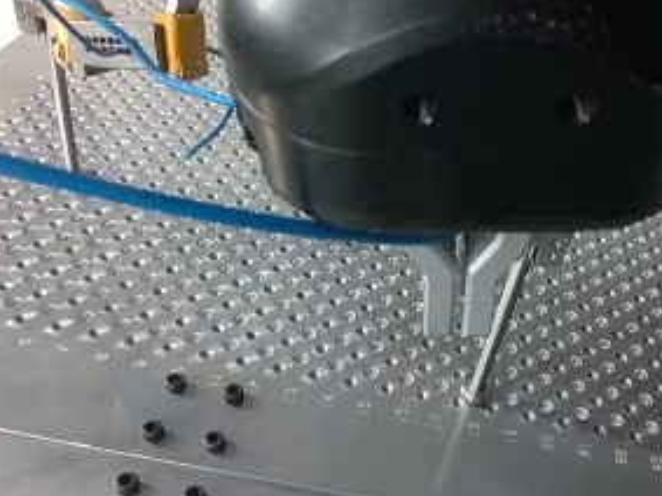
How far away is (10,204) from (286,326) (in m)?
0.20

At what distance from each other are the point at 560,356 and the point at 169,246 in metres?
0.25

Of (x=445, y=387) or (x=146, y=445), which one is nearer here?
(x=146, y=445)

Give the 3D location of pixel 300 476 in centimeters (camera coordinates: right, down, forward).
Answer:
(-1.5, 11.0, 34.2)

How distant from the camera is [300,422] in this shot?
0.37m

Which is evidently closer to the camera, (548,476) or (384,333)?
(548,476)

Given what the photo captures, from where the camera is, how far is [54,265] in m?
0.44

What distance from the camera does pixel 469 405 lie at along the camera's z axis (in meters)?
0.39

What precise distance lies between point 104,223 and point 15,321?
9.4cm

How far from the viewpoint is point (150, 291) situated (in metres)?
0.43

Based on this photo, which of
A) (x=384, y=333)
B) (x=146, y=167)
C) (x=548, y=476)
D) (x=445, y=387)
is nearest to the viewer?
(x=548, y=476)

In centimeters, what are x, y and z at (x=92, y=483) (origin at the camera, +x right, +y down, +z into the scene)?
(-10.7, 10.6, 33.0)

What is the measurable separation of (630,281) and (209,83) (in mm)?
384

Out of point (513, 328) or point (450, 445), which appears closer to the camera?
point (450, 445)

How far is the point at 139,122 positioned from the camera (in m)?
0.57

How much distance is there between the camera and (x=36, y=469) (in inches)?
13.11

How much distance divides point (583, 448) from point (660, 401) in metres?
0.07

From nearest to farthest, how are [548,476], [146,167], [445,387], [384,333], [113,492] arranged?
[113,492] < [548,476] < [445,387] < [384,333] < [146,167]

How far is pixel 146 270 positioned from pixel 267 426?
0.14m

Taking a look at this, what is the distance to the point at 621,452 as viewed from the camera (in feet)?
1.21

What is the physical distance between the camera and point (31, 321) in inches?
15.87

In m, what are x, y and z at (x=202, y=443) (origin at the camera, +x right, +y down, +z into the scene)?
(-0.062, 0.095, 0.351)

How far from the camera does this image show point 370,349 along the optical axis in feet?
1.34
